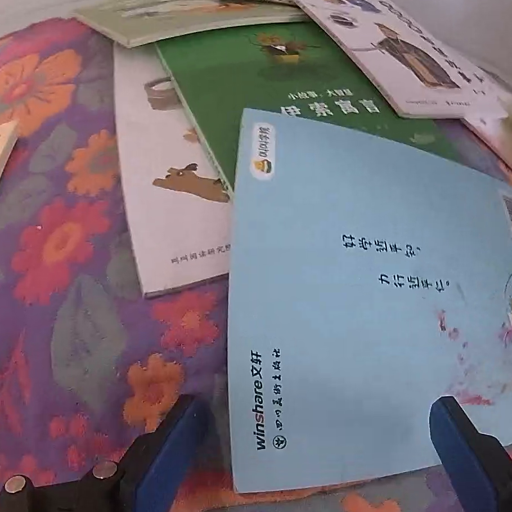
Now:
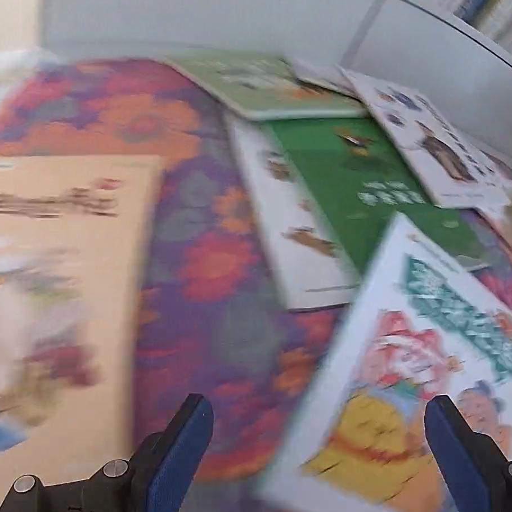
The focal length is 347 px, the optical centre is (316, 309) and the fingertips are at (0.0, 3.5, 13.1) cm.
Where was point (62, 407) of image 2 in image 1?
out of view
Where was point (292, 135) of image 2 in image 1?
[188, 53]
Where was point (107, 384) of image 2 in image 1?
out of view
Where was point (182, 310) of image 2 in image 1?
[9, 319]
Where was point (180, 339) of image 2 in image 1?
[2, 361]
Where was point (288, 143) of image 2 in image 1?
[177, 63]
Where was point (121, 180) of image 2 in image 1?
out of view
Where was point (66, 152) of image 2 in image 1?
out of view
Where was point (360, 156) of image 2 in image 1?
[288, 64]
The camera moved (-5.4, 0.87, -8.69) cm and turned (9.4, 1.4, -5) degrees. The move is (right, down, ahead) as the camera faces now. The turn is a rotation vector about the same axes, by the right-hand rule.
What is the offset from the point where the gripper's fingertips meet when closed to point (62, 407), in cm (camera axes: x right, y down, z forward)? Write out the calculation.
Same point in image 1: out of view, so can't triangulate
Estimated depth ≈ 13.1 cm
Right of the camera ≈ -12.4 cm
Down from the camera ≈ 4.8 cm
Offset = (right, down, depth) - fingertips = (-12.4, 4.8, 13.1) - (0.0, 3.5, 13.1) = (-12.4, 1.3, 0.0) cm
If I closed now, would that point be between the fingertips? no
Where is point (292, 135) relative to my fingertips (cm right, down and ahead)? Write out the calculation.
Same point in image 1: (188, 53)
Lens distortion: too large to triangulate
Estimated depth ≈ 28.7 cm
Right of the camera ≈ -2.2 cm
Down from the camera ≈ -15.9 cm
Offset = (right, down, depth) - fingertips = (-2.2, -15.9, 28.7) - (0.0, 3.5, 13.1) = (-2.2, -19.4, 15.6) cm
If I closed now, would that point be between the fingertips? no
